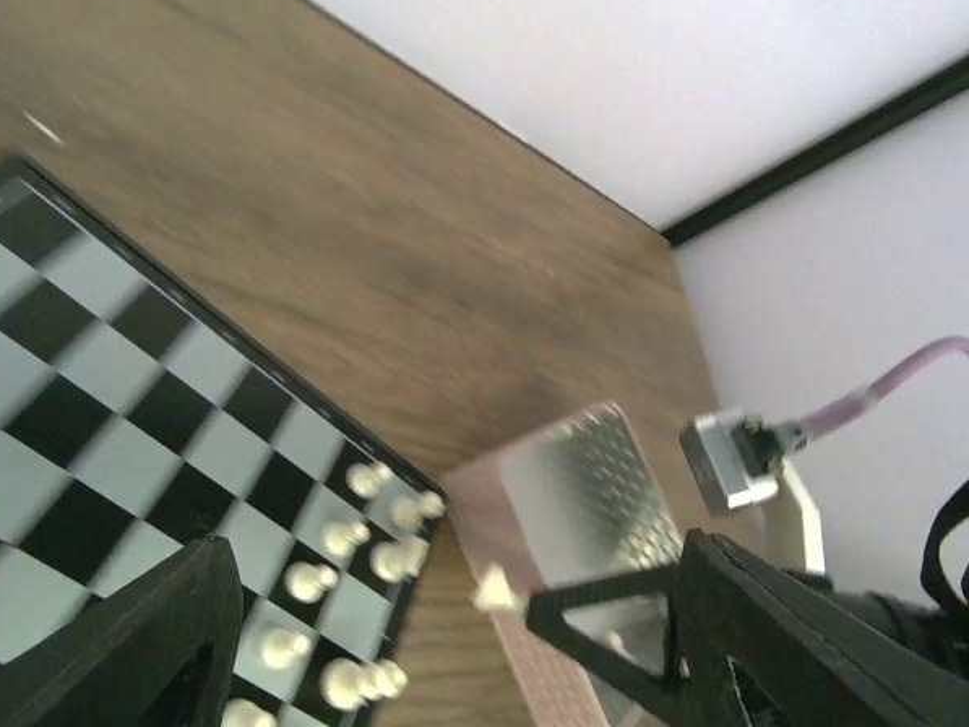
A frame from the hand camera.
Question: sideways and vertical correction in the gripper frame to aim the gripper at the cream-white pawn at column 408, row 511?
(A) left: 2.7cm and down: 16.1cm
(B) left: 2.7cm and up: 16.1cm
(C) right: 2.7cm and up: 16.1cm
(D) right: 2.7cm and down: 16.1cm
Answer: (A) left: 2.7cm and down: 16.1cm

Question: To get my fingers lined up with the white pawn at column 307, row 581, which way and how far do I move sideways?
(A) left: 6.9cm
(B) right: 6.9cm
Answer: (A) left: 6.9cm

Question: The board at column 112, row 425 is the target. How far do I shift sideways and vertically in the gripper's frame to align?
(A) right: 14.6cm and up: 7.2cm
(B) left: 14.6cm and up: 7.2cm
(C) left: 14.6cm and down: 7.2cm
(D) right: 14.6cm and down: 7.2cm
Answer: (C) left: 14.6cm and down: 7.2cm

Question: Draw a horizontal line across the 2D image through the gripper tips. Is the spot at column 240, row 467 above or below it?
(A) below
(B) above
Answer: (B) above

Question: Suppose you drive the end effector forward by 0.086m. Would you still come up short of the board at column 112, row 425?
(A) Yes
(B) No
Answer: (A) Yes

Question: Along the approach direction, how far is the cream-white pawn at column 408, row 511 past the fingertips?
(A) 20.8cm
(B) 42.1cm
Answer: (A) 20.8cm

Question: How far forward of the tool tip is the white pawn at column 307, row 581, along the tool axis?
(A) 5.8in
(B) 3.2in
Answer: (A) 5.8in

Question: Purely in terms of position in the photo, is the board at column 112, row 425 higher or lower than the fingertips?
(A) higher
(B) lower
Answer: (A) higher

